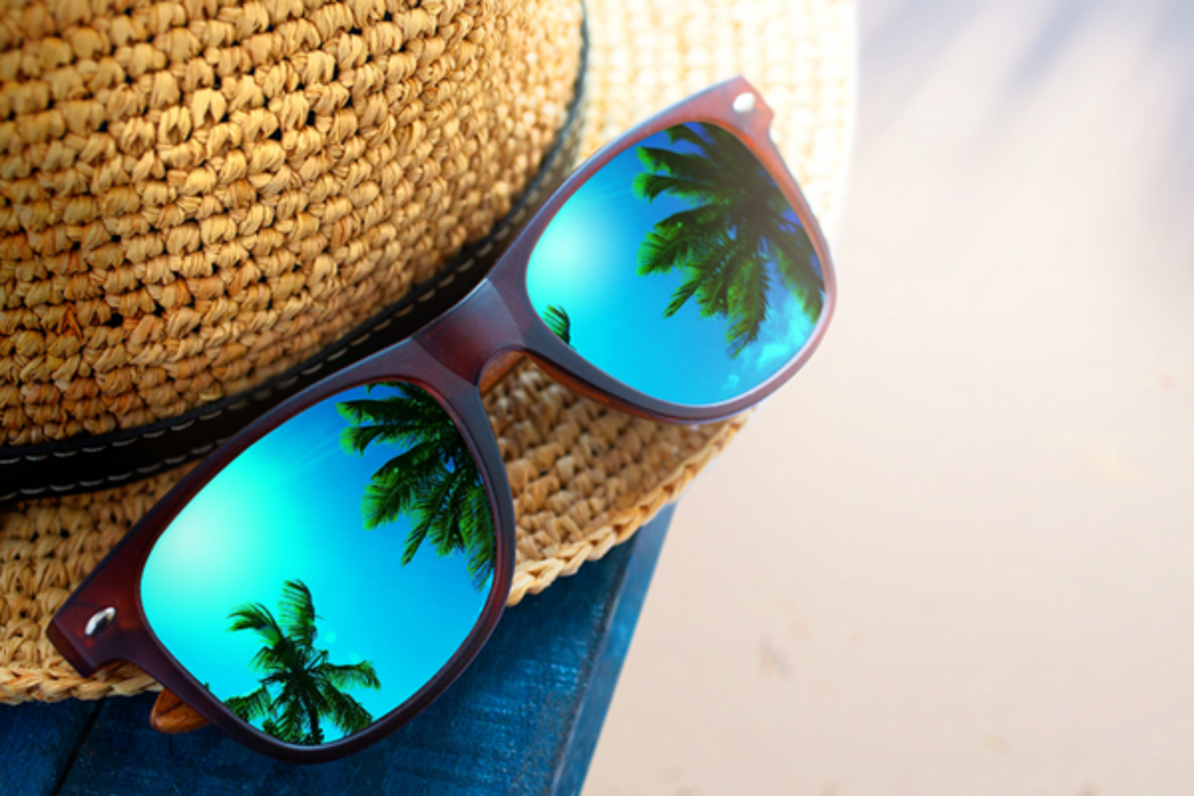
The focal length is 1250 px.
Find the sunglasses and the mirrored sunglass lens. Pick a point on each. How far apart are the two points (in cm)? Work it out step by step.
Sunglasses: at (412, 442), depth ≈ 20.1 cm
Mirrored sunglass lens: at (329, 566), depth ≈ 19.5 cm
Gap across the image ≈ 2.3 cm
Depth gap = 20.1 - 19.5 = 0.6 cm
Straight-line distance = sqrt(gap across the image^2 + depth gap^2) = sqrt(2.3^2 + 0.6^2) = 2.4 cm
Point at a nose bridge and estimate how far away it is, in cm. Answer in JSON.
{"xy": [472, 333], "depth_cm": 20.2}
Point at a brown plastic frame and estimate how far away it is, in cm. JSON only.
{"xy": [460, 389], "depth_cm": 20.1}
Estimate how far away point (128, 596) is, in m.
0.18
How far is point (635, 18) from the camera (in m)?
0.26
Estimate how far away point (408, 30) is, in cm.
18.1
